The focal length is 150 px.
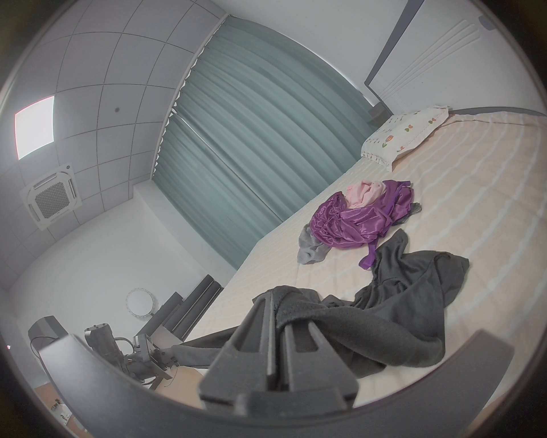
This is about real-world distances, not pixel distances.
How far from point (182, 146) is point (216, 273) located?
234.6cm

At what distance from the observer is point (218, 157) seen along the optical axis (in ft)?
6.248

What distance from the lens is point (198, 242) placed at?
2.740 meters

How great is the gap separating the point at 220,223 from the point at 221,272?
1021 mm

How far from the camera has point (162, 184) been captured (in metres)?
2.616

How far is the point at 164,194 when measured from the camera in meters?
2.708

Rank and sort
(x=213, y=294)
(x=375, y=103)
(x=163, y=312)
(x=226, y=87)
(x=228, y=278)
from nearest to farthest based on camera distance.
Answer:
1. (x=375, y=103)
2. (x=226, y=87)
3. (x=163, y=312)
4. (x=213, y=294)
5. (x=228, y=278)

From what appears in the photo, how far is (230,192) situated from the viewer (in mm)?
2110

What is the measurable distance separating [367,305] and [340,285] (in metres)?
0.120

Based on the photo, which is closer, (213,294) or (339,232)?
(339,232)

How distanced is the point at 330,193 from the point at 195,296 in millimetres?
2572

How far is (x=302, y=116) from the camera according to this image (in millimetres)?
1360

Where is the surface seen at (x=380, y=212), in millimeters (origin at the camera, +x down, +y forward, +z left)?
(-19, 328, -276)

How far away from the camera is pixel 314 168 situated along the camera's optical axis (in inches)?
62.20

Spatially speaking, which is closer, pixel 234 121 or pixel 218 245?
pixel 234 121

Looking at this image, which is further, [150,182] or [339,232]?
[150,182]

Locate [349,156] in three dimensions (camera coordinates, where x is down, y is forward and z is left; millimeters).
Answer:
(-670, 1390, -818)

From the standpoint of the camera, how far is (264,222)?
2155 mm

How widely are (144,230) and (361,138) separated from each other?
12.518ft

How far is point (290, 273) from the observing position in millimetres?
607

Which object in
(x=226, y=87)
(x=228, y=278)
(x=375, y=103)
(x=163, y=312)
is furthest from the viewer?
(x=228, y=278)

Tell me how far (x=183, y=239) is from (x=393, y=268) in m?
3.058

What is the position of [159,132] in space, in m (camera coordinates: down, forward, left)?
(-1.511, 1.951, 1.990)
